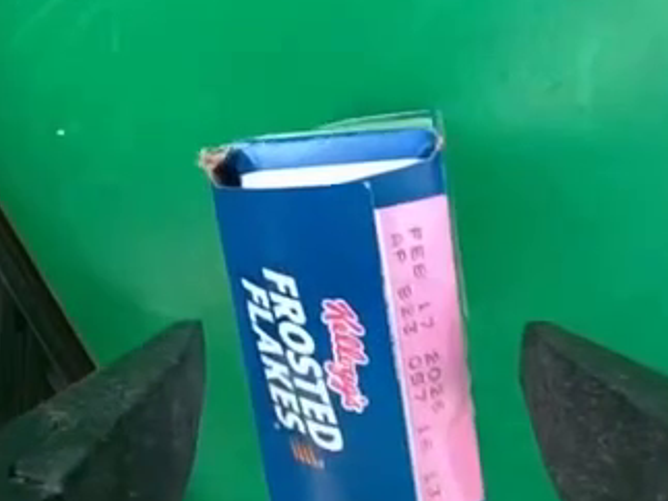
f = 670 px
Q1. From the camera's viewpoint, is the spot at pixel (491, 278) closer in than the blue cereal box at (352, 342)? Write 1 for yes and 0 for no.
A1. 0

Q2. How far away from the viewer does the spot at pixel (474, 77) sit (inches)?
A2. approximately 8.7 inches

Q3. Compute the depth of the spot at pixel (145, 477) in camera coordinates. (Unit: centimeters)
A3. approximately 7.9 centimeters

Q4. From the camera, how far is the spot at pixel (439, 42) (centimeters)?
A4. approximately 21.8 centimeters

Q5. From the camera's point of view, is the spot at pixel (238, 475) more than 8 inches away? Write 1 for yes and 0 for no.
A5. 1

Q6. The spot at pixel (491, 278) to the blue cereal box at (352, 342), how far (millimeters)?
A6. approximately 136 millimeters

